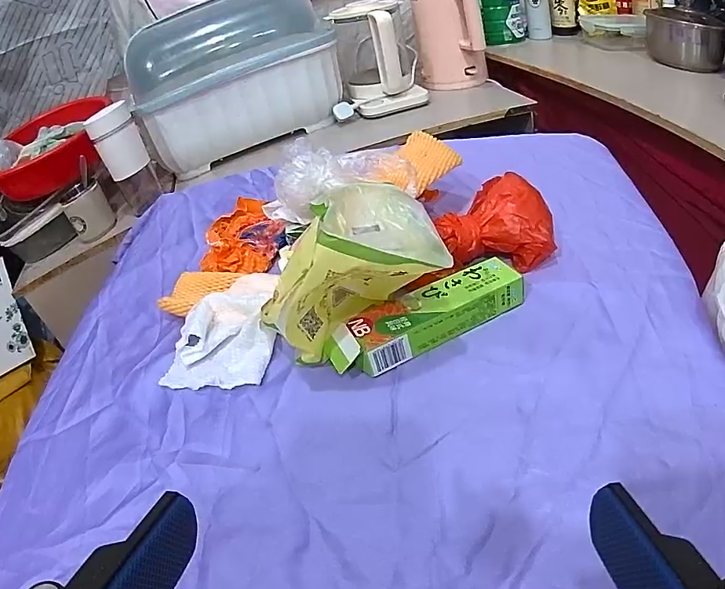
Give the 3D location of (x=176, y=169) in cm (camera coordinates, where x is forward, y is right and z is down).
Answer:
(85.8, -35.4, -24.6)

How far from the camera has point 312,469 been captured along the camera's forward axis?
0.317 meters

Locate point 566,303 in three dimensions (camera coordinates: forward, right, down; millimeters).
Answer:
(387, 173, 5)

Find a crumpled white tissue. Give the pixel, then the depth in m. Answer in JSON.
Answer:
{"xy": [224, 338], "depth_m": 0.424}

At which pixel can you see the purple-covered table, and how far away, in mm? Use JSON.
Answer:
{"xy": [388, 482], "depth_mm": 297}

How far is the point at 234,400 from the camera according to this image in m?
0.380

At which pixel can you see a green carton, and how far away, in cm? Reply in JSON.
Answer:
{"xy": [438, 314], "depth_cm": 36.7}

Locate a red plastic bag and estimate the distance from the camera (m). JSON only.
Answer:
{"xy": [497, 225], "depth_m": 0.420}

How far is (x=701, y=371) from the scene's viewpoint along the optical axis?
0.304 metres

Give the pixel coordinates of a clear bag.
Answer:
(308, 174)

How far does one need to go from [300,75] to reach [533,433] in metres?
0.745

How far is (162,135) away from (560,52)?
824 mm

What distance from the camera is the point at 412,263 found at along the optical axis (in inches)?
11.96

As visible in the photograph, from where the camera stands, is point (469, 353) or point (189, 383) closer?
point (469, 353)

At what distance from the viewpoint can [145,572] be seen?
0.078m

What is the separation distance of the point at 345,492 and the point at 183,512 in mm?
219

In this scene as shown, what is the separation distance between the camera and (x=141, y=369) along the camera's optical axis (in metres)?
0.435

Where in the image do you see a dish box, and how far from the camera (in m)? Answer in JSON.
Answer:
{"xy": [238, 74], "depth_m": 0.767}

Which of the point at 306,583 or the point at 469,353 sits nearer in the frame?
the point at 306,583

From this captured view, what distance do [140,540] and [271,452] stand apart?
264 mm

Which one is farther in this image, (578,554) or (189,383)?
(189,383)

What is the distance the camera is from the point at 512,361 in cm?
35.3

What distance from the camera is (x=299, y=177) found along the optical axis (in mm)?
430
